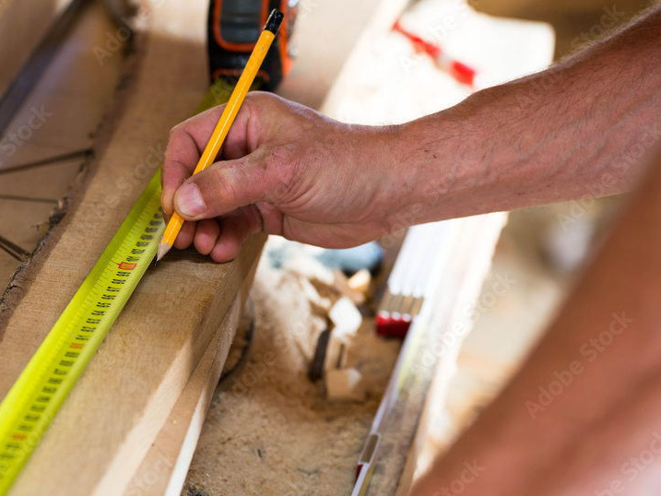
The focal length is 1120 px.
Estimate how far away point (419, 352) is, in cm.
77.7
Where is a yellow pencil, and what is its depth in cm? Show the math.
Position in the image: (226, 119)
Opposite edges: (156, 261), (279, 12)
Span in pixels = √((279 − 156)² + (261 − 12)²) = 278 px
Physical span ≈ 17.4 cm
Depth = focal length × physical span / span in pixels = 1120 × 17.4 / 278 = 70.1 cm
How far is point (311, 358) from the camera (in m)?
0.779
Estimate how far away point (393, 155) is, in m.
0.704
